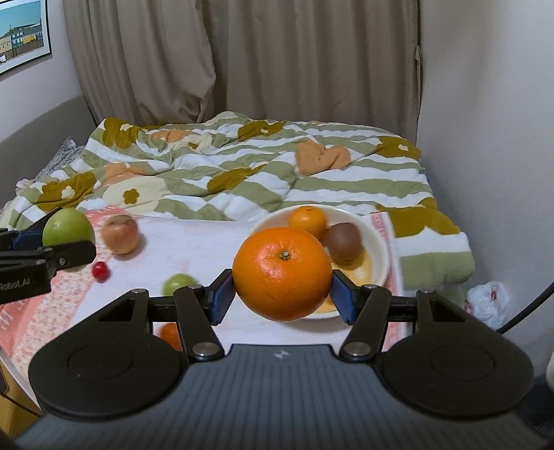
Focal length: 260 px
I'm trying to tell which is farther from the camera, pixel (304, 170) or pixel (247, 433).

Pixel (304, 170).

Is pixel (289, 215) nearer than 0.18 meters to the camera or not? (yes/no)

No.

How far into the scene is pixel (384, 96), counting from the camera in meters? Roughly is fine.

Around 1.24 meters.

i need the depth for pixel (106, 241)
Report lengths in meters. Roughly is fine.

Around 0.36 meters.

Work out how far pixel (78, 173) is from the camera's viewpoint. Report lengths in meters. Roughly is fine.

Around 0.96 meters.

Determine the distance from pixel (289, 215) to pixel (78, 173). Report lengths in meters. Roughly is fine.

Around 1.16 meters.

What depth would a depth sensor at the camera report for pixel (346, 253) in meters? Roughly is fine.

Around 0.33 meters.

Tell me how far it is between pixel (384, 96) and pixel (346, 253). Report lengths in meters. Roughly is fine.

Around 1.25 meters.

